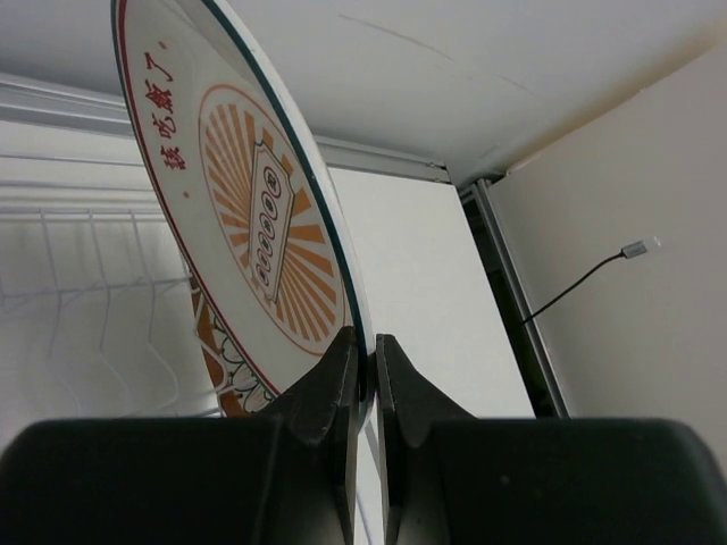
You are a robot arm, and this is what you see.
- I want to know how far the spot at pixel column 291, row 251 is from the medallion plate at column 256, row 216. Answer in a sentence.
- A straight line from the spot at pixel column 291, row 251 to the medallion plate at column 256, row 216 would be 27 mm long.
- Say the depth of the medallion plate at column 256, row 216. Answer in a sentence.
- The medallion plate at column 256, row 216 has a depth from the camera of 201 mm.
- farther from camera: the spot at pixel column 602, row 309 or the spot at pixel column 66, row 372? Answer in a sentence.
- Between the spot at pixel column 602, row 309 and the spot at pixel column 66, row 372, the greater distance from the camera belongs to the spot at pixel column 602, row 309.
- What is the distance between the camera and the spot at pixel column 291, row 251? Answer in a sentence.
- Looking through the camera, the spot at pixel column 291, row 251 is about 190 mm away.
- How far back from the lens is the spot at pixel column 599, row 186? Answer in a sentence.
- The spot at pixel column 599, row 186 lies at roughly 776 mm from the camera.
